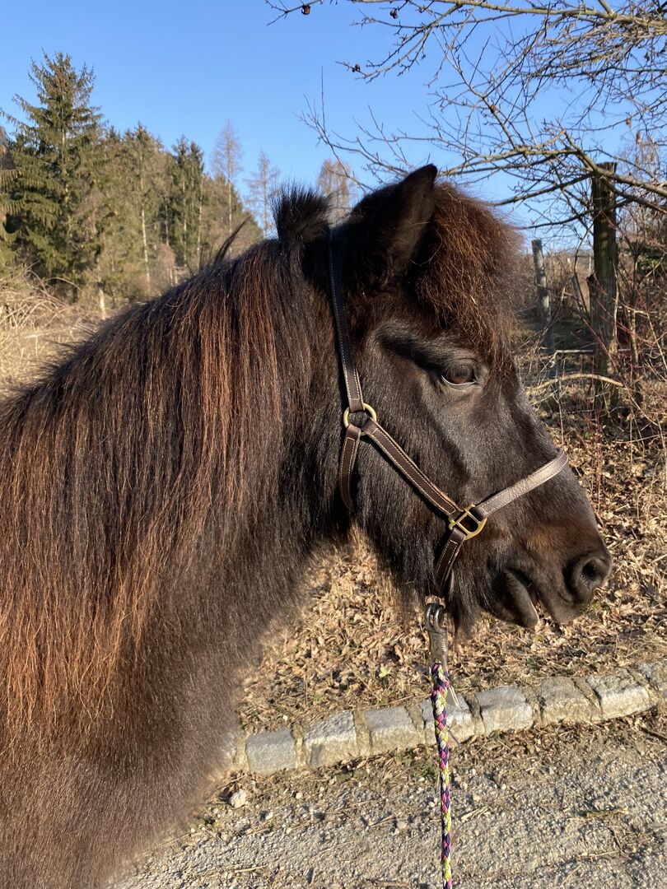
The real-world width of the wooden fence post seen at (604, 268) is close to 11 centimetres.
